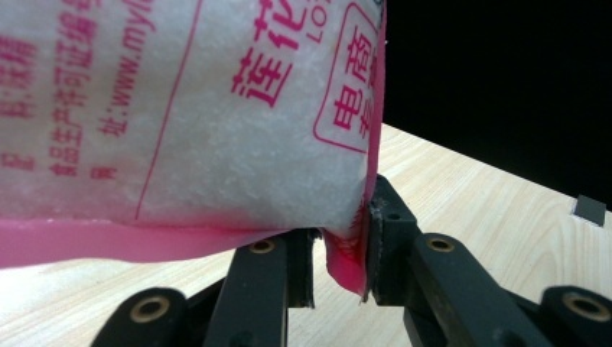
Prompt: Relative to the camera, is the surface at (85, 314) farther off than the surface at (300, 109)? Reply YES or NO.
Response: YES

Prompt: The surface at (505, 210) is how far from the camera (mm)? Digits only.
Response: 260

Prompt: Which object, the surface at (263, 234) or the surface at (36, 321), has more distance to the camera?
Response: surface at (36, 321)

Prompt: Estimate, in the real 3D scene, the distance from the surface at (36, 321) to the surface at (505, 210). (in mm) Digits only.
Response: 312

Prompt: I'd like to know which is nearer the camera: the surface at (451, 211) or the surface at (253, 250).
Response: surface at (253, 250)

